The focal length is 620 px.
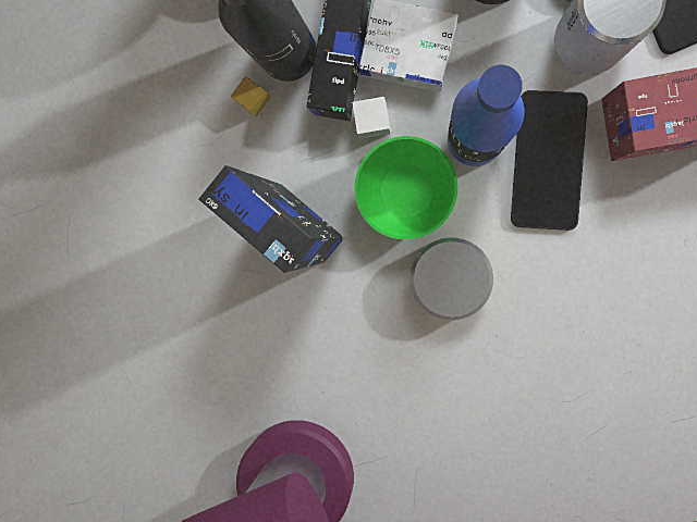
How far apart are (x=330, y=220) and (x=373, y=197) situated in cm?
5.5

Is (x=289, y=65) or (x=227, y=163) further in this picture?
(x=227, y=163)

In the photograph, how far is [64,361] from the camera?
728 millimetres

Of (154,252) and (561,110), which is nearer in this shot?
(561,110)

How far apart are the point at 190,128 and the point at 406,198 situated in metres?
0.25

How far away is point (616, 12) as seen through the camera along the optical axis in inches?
20.90

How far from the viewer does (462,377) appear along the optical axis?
0.67 metres

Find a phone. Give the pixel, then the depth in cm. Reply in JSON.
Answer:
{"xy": [549, 160], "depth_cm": 64.1}

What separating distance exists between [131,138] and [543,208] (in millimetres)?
458

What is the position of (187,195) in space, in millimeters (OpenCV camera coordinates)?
(-178, -73, 701)

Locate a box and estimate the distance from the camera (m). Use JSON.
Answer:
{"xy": [688, 108], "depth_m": 0.559}

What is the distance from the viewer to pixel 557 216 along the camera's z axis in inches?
25.29

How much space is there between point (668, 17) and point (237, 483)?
0.66m

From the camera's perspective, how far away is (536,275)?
0.66 m

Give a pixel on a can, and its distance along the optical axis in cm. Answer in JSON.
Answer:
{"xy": [603, 32], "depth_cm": 53.3}

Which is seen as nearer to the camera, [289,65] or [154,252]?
[289,65]

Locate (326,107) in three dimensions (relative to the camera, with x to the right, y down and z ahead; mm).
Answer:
(-22, -155, 630)

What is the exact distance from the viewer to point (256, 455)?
66.7cm

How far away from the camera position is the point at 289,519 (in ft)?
1.60

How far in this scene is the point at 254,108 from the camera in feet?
2.18
